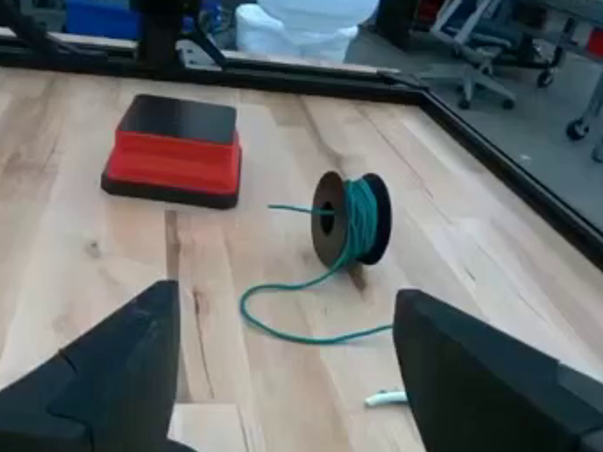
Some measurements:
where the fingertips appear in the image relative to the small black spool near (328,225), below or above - below
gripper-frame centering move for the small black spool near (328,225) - right: 2.1 in; down: 4.0 in
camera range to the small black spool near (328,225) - 16.6 in
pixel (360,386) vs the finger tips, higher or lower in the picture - lower
